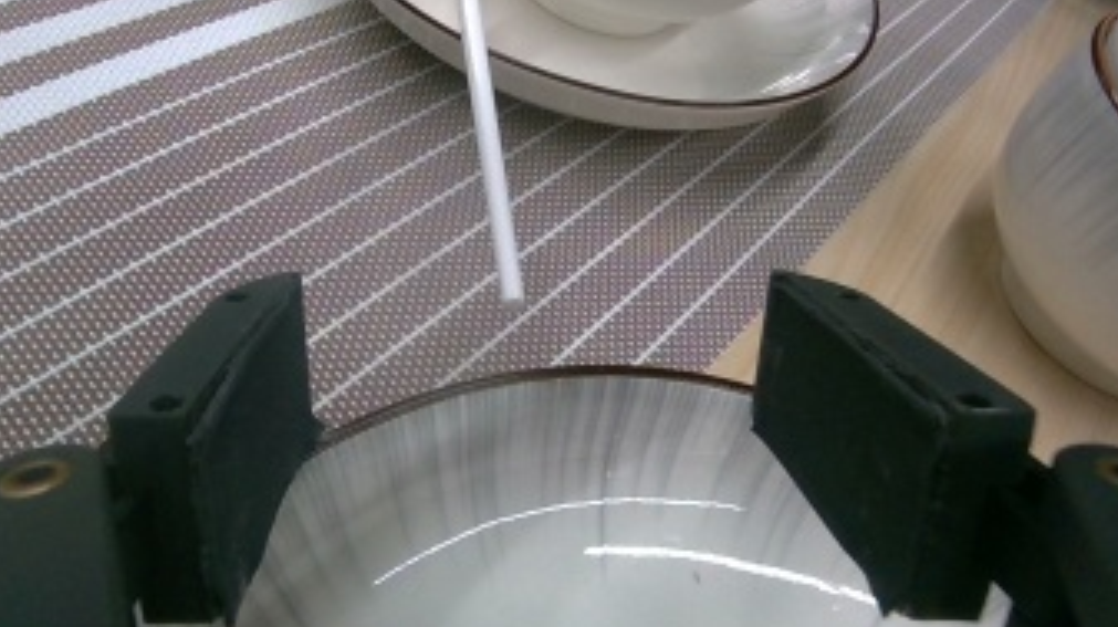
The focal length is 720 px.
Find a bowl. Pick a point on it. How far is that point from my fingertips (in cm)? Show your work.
Where the fingertips would meet: at (526, 323), depth ≈ 11.4 cm
Bowl: at (1083, 174), depth ≈ 16.0 cm
Ahead = object depth - fingertip depth = 16.0 - 11.4 = 4.6 cm
Right of the fingertips ≈ 12.9 cm
Down from the fingertips ≈ -3.0 cm
Distance = sqrt(ahead^2 + right^2 + down^2) = sqrt(4.6^2 + 12.9^2 + (-3.0)^2) = 14.0 cm
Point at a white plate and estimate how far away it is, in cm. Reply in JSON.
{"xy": [559, 525], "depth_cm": 12.5}
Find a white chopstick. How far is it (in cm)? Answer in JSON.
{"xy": [472, 18], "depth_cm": 16.9}
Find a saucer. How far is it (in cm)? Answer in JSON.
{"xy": [711, 74], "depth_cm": 22.4}
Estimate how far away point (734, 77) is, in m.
0.224
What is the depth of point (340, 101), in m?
0.198
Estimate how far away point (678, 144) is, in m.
0.216
